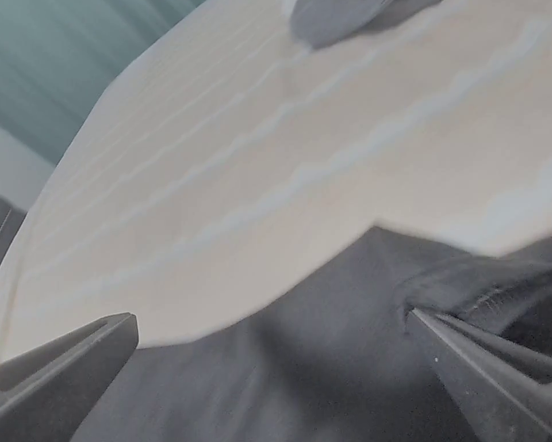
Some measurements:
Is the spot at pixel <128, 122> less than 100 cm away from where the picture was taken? yes
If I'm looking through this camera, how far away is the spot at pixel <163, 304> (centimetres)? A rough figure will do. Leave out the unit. 20
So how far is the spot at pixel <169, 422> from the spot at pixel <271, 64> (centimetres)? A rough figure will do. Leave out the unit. 31
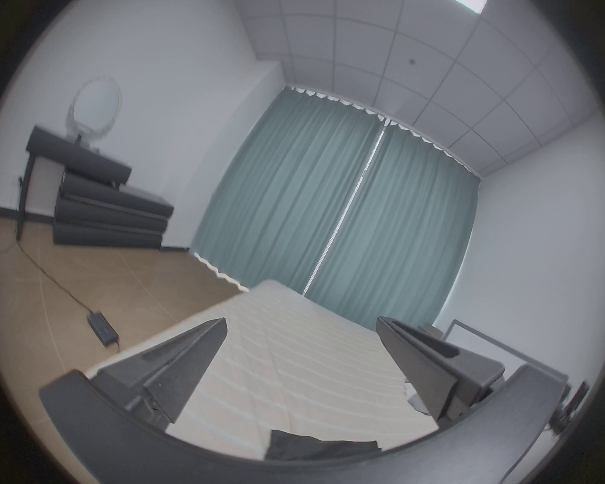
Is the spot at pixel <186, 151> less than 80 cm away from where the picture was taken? no
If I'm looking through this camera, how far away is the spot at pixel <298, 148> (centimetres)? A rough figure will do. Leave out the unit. 188
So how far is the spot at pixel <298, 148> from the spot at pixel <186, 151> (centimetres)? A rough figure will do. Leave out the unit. 139
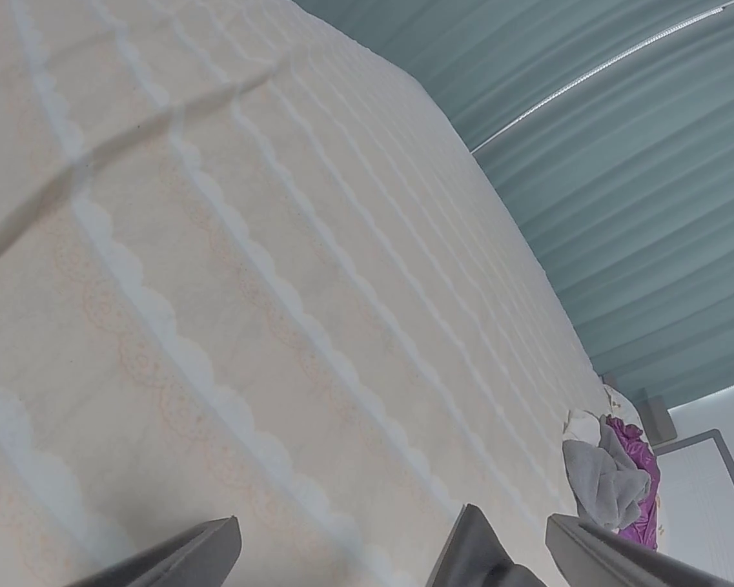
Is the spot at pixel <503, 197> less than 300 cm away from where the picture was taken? yes
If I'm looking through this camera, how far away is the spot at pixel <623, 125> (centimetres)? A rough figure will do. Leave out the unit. 114
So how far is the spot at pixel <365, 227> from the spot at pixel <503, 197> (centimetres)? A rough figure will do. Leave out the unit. 138
